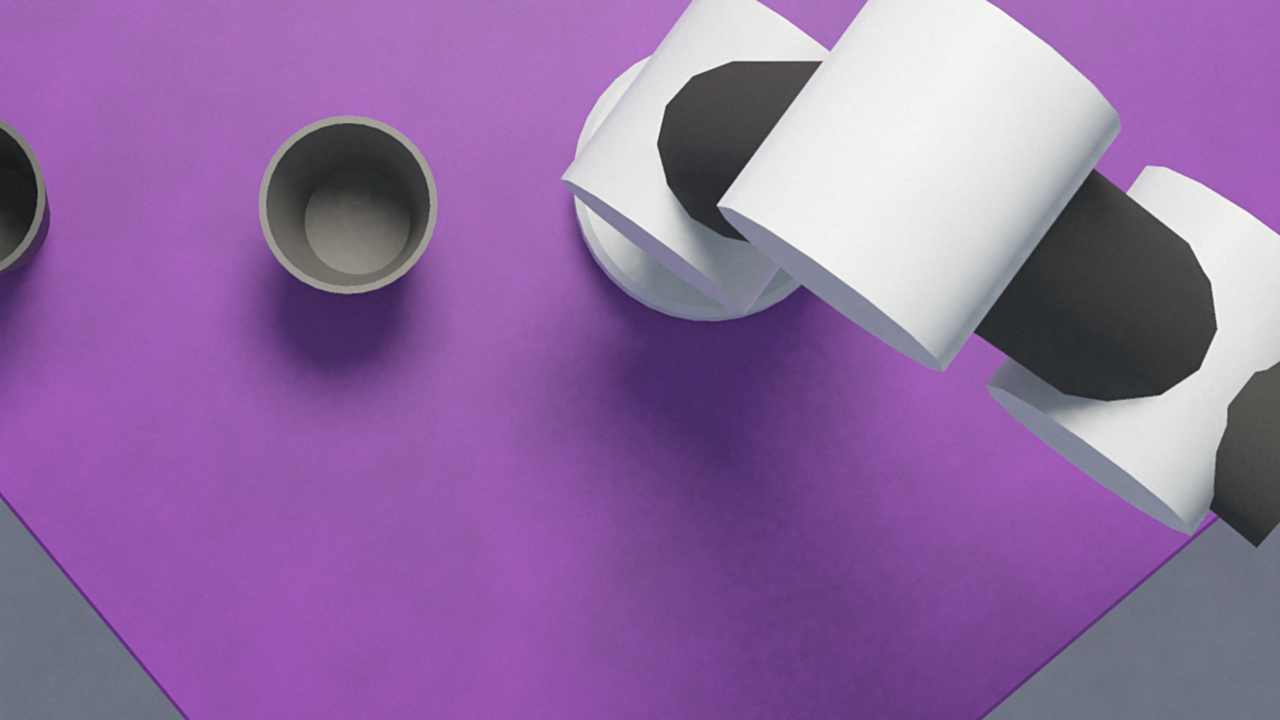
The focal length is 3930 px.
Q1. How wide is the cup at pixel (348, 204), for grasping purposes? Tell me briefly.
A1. The real-world width of the cup at pixel (348, 204) is close to 0.07 m.

